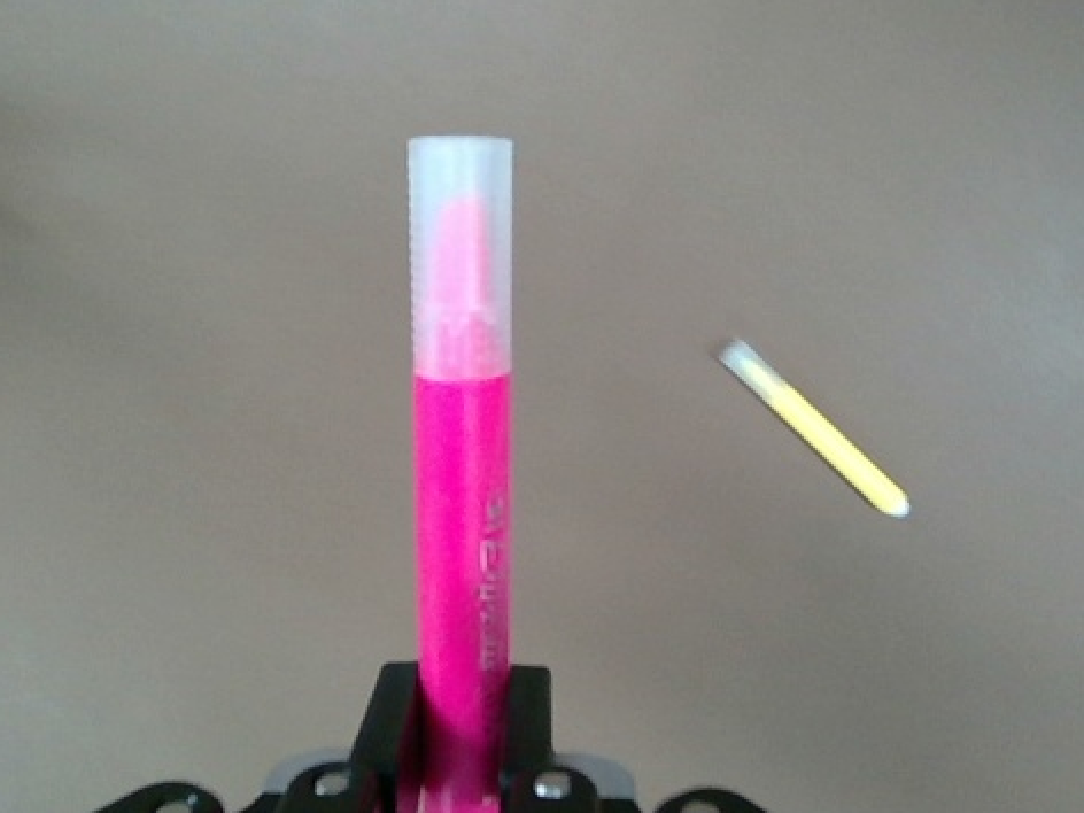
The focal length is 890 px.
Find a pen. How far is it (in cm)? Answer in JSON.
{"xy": [460, 508], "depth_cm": 13.7}
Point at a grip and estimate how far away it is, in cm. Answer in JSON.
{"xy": [529, 736], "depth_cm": 13.3}
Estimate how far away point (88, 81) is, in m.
0.477
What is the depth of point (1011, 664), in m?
0.512
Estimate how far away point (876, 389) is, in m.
0.481
